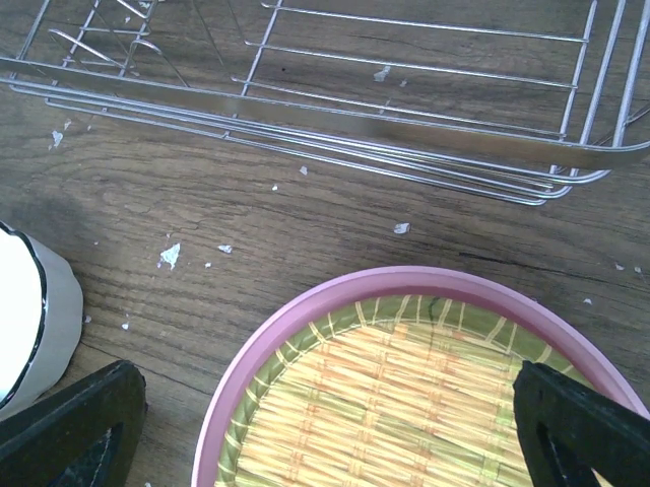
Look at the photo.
- nearer item, the yellow ribbed plate near x=406, y=407 vs the surface at x=577, y=206: The yellow ribbed plate near x=406, y=407.
- nearer item, the surface at x=91, y=390 vs the pink plate near x=406, y=279: The surface at x=91, y=390.
- nearer item, the surface at x=531, y=319 vs the surface at x=40, y=154: The surface at x=531, y=319.
- nearer item, the surface at x=205, y=389 vs the green plate near x=272, y=370: The green plate near x=272, y=370.
- the surface at x=279, y=415 z distance from camera: 190 mm.
- distance from camera to the surface at x=280, y=396: 192 mm.
- straight-line distance the surface at x=40, y=154 to the pink plate near x=406, y=279: 331 mm.
- the yellow ribbed plate near x=406, y=407 ↔ the surface at x=205, y=389 distance: 133 mm.
